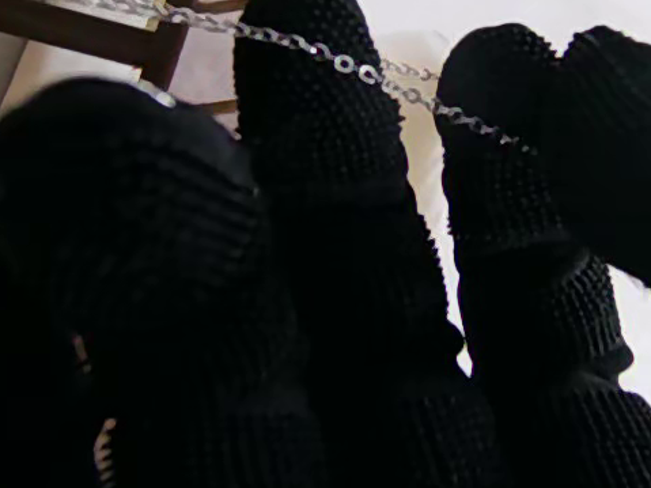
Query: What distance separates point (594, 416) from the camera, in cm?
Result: 10.5 cm
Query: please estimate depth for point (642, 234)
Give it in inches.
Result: 2.9 in
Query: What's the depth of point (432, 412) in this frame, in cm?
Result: 9.6 cm
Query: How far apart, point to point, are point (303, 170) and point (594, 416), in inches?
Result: 2.1 in
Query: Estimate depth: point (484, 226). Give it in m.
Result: 0.107 m
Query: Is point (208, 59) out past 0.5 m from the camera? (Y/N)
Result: N
